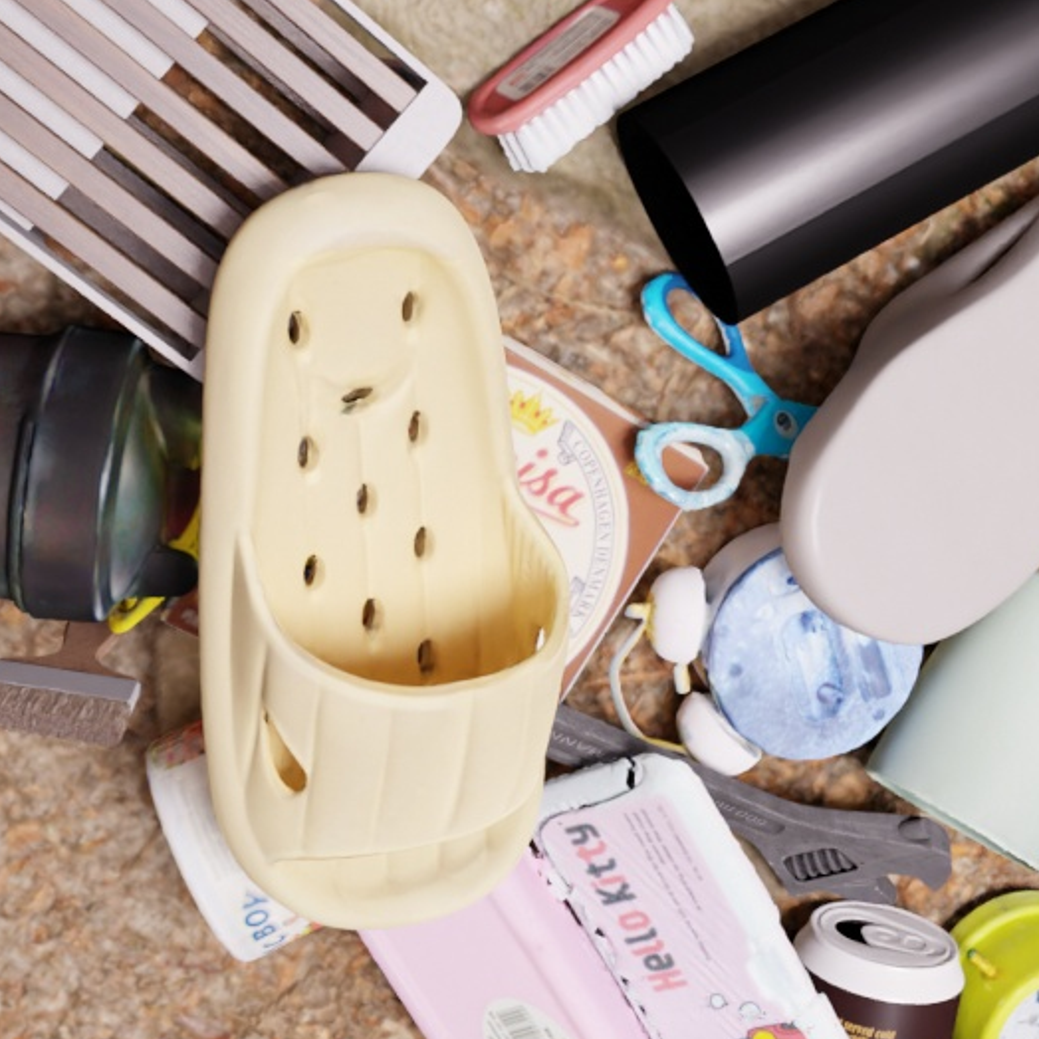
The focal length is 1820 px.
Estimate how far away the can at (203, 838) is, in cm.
64.2
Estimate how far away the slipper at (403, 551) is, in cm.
54.8
